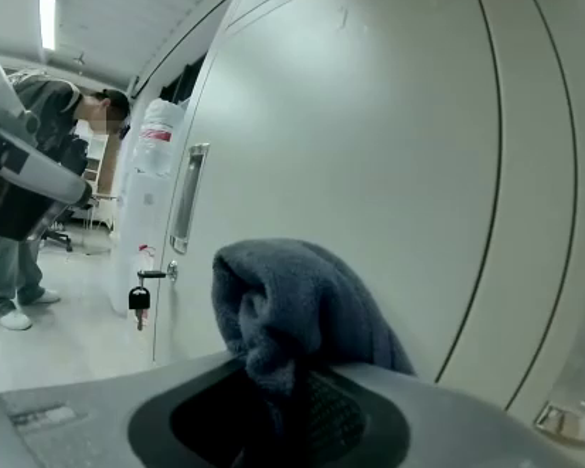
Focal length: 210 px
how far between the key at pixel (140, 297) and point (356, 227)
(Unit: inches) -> 8.3 in
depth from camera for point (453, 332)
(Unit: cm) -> 6.5 cm
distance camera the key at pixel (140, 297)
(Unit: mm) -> 180 mm
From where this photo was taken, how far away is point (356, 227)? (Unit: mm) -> 94 mm
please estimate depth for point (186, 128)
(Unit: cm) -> 22.3 cm
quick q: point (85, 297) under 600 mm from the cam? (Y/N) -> N
